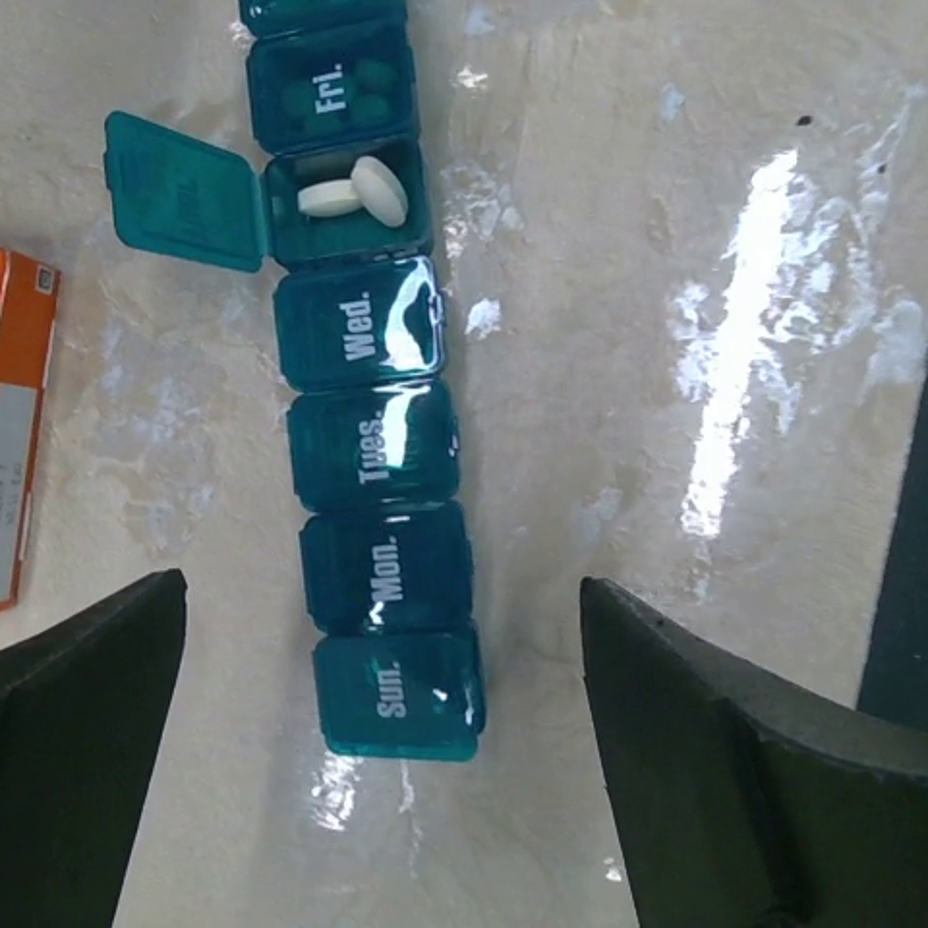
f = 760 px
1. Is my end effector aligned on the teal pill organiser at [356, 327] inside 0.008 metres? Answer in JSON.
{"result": false}
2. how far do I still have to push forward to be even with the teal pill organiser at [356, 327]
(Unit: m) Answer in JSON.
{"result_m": 0.06}
